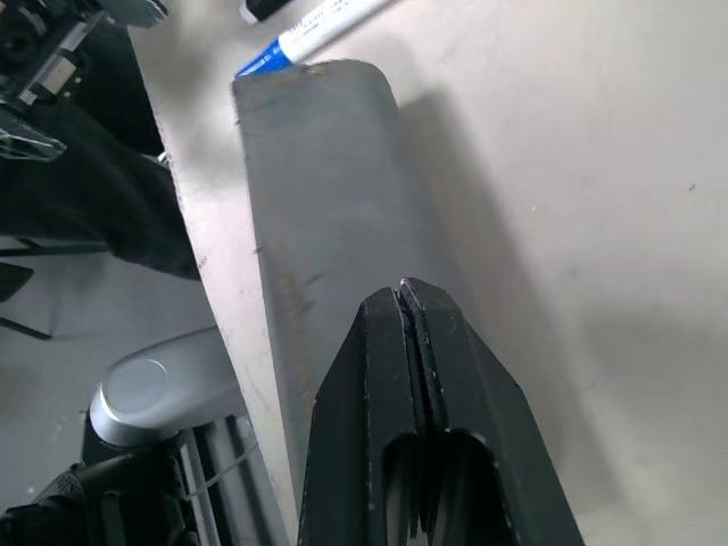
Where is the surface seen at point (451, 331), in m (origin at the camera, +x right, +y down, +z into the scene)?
(0.015, 0.009, 0.072)

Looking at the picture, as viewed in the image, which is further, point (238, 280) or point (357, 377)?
point (238, 280)

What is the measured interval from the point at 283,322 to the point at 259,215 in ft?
0.133

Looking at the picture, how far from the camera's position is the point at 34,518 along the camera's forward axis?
0.978 feet

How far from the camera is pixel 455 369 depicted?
0.065 m

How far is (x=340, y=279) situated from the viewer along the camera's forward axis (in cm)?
13.1

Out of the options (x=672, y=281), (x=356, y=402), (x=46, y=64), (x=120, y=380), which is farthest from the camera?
(x=120, y=380)

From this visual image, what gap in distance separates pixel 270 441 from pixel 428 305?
0.403ft

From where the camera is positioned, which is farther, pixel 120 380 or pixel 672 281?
pixel 120 380

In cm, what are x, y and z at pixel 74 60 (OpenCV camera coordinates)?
(-13.0, -9.9, 20.9)

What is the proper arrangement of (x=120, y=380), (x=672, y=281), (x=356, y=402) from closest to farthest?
(x=356, y=402), (x=672, y=281), (x=120, y=380)

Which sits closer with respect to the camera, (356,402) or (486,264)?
(356,402)

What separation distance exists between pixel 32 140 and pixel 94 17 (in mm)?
62

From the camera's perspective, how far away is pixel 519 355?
5.50 inches

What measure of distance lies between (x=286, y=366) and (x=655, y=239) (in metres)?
0.111

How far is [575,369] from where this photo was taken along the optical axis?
132mm

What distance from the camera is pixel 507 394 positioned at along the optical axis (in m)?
0.066

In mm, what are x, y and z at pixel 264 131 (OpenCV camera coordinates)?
(-32, -51, 160)

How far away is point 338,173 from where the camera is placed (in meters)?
0.148

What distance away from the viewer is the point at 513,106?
0.522 feet

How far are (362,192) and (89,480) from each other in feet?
1.101

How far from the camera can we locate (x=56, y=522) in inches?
11.96
